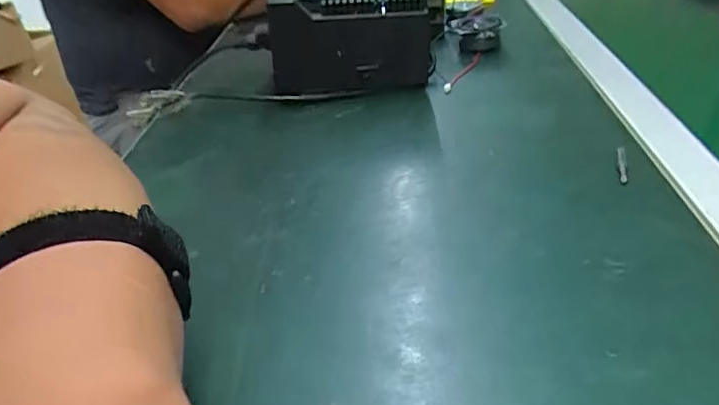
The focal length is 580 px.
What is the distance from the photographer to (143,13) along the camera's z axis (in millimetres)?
744

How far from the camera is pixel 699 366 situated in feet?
0.83

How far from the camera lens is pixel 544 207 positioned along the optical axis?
0.37 meters

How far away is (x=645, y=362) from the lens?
10.02 inches

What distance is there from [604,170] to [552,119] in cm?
8.9

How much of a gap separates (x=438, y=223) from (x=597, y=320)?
11.4 centimetres

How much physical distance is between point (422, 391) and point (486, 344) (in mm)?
39

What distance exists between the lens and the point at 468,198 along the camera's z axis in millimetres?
382

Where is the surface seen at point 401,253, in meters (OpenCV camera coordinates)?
(0.025, 0.030, 0.336)

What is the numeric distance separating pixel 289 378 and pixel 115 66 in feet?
2.36

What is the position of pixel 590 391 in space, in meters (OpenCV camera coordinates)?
(0.099, 0.081, 0.246)

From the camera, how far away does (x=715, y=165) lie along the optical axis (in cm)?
38.3

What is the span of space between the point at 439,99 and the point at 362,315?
0.849 ft

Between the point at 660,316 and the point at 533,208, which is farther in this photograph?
the point at 533,208

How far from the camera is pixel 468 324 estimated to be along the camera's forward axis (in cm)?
28.1

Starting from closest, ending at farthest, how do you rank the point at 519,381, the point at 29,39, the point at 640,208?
1. the point at 519,381
2. the point at 640,208
3. the point at 29,39

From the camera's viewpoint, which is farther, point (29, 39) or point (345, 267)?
point (29, 39)

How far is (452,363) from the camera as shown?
0.26 m

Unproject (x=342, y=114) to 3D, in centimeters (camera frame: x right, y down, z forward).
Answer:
(-1.5, -7.6, 49.5)

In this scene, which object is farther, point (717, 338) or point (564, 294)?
point (564, 294)

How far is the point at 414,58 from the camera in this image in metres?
0.50

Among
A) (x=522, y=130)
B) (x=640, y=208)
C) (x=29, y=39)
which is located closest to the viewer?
(x=640, y=208)

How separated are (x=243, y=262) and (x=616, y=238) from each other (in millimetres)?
216
